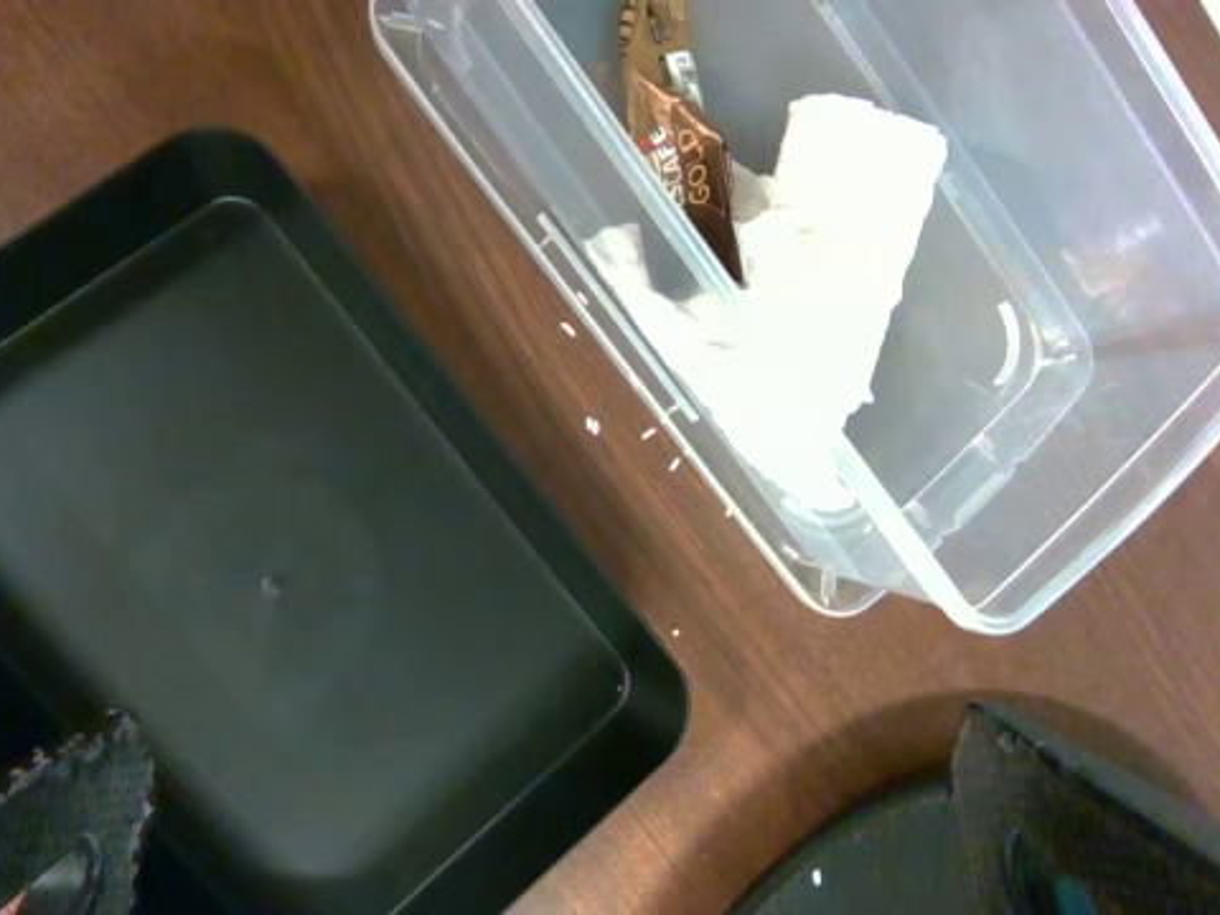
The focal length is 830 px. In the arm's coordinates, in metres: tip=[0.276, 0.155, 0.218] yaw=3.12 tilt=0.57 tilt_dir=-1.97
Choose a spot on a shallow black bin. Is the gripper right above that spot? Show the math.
Shallow black bin: pixel (252, 560)
Going straight down, the gripper lands at: (416, 587)
Error right in the picture: about -0.060 m
Error up in the picture: about 0.010 m
Picture right, in the arm's axes = (cos(yaw), sin(yaw)) = (cos(3.12), sin(3.12)) = (-1.000, 0.022)
Picture up, in the arm's axes = (-sin(yaw), cos(yaw)) = (-0.022, -1.000)
Move = error right * picture right + error up * picture up = -0.060 * (-1.000, 0.022) + 0.010 * (-0.022, -1.000) = (0.060, -0.011) m
Target = tip + move = (0.276, 0.155) + (0.060, -0.011) = (0.336, 0.144) m
Distance to move = sqrt(0.060^2 + (-0.011)^2) = 0.061 m
Lined up (within 0.02 m)? 0.061 >= 0.02, so no
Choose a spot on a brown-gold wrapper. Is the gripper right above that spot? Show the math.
Brown-gold wrapper: pixel (682, 153)
Going straight down, the gripper lands at: (416, 587)
Error right in the picture: about 0.090 m
Error up in the picture: about 0.163 m
Picture right, in the arm's axes = (cos(yaw), sin(yaw)) = (cos(3.12), sin(3.12)) = (-1.000, 0.022)
Picture up, in the arm's axes = (-sin(yaw), cos(yaw)) = (-0.022, -1.000)
Move = error right * picture right + error up * picture up = 0.090 * (-1.000, 0.022) + 0.163 * (-0.022, -1.000) = (-0.094, -0.161) m
Target = tip + move = (0.276, 0.155) + (-0.094, -0.161) = (0.182, -0.006) m
Distance to move = sqrt((-0.094)^2 + (-0.161)^2) = 0.186 m
Lined up (within 0.02 m)? 0.186 >= 0.02, so no
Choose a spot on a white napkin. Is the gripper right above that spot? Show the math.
White napkin: pixel (824, 230)
Going straight down, the gripper lands at: (416, 587)
Error right in the picture: about 0.156 m
Error up in the picture: about 0.144 m
Picture right, in the arm's axes = (cos(yaw), sin(yaw)) = (cos(3.12), sin(3.12)) = (-1.000, 0.022)
Picture up, in the arm's axes = (-sin(yaw), cos(yaw)) = (-0.022, -1.000)
Move = error right * picture right + error up * picture up = 0.156 * (-1.000, 0.022) + 0.144 * (-0.022, -1.000) = (-0.159, -0.141) m
Target = tip + move = (0.276, 0.155) + (-0.159, -0.141) = (0.117, 0.014) m
Distance to move = sqrt((-0.159)^2 + (-0.141)^2) = 0.213 m
Lined up (within 0.02 m)? 0.213 >= 0.02, so no
